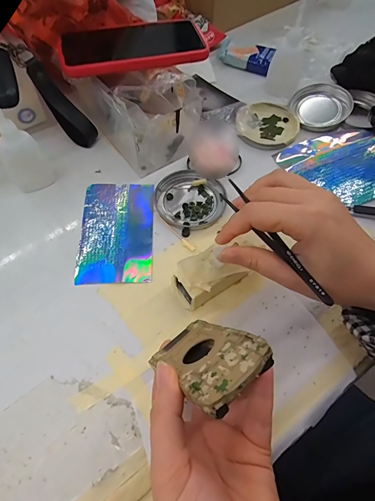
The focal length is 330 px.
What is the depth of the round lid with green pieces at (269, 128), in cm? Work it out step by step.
Edge pixels: (240, 131), (300, 130)
Real size across the view ≈ 7.8 cm
Size in pixels = sqrt((300 - 240)^2 + (131 - 130)^2) = 60 px
Depth = focal length * real size / size in pixels = 330 * 7.8 / 60 = 42.9 cm
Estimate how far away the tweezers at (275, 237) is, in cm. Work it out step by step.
Edge pixels: (225, 197), (327, 305)
Real size across the view ≈ 11.1 cm
Size in pixels = sqrt((327 - 225)^2 + (305 - 197)^2) = 149 px
Depth = focal length * real size / size in pixels = 330 * 11.1 / 149 = 24.6 cm
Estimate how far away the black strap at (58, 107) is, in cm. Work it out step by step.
Edge pixels: (26, 66), (93, 145)
Real size across the view ≈ 12.2 cm
Size in pixels = sqrt((93 - 26)^2 + (145 - 66)^2) = 104 px
Depth = focal length * real size / size in pixels = 330 * 12.2 / 104 = 38.7 cm
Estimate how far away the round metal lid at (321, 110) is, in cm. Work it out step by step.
Edge pixels: (288, 106), (353, 106)
Real size across the view ≈ 8.9 cm
Size in pixels = 353 - 288 = 65 px
Depth = focal length * real size / size in pixels = 330 * 8.9 / 65 = 45.2 cm
